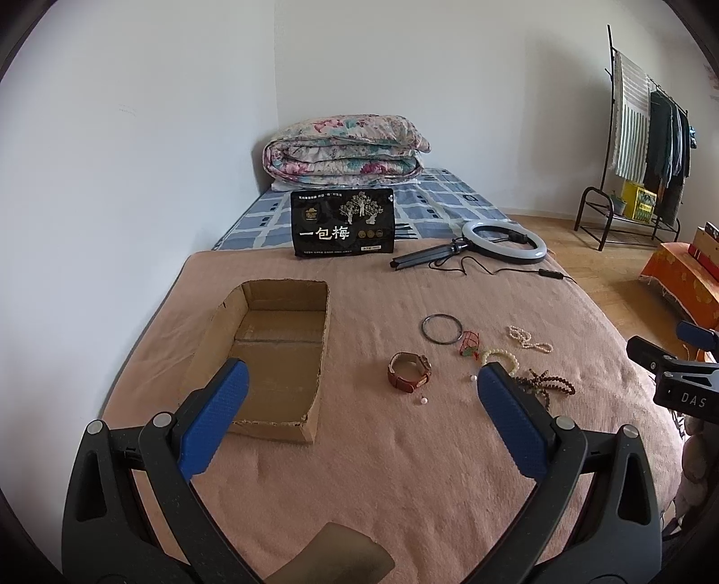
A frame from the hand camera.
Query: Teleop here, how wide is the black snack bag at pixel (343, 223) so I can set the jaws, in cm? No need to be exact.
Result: About 15 cm across.
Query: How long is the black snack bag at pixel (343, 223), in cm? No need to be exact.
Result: Somewhere around 23 cm.
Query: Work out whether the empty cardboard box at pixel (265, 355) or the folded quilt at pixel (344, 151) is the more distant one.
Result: The folded quilt is further.
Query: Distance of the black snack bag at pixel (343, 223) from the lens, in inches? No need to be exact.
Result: The black snack bag at pixel (343, 223) sits about 24 in away.
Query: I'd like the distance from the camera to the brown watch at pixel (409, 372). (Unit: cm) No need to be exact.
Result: 37 cm.
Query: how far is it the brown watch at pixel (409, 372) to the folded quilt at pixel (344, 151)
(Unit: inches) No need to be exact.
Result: They're about 41 in apart.
